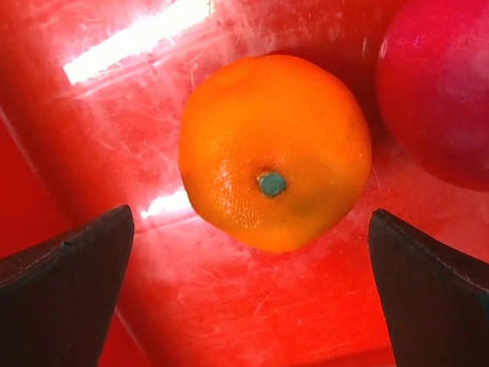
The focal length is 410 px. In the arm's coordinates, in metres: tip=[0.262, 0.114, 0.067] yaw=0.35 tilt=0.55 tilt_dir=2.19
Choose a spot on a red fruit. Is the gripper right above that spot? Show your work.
Red fruit: at (483, 69)
Spot straight below the gripper: (247, 219)
Offset right in the picture ≈ 0.068 m
Offset up in the picture ≈ 0.056 m
Picture right, in the arm's axes = (cos(yaw), sin(yaw)) = (cos(0.35), sin(0.35)) = (0.939, 0.343)
Picture up, in the arm's axes = (-sin(yaw), cos(yaw)) = (-0.343, 0.939)
Move = offset right × picture right + offset up × picture up = 0.068 × (0.939, 0.343) + 0.056 × (-0.343, 0.939) = (0.045, 0.076) m
New position = tip + move = (0.262, 0.114) + (0.045, 0.076) = (0.307, 0.190) m
Distance to move = √(0.045² + 0.076²) = 0.088 m
Lined up (within 0.02 m)? 0.088 ≥ 0.02, so no
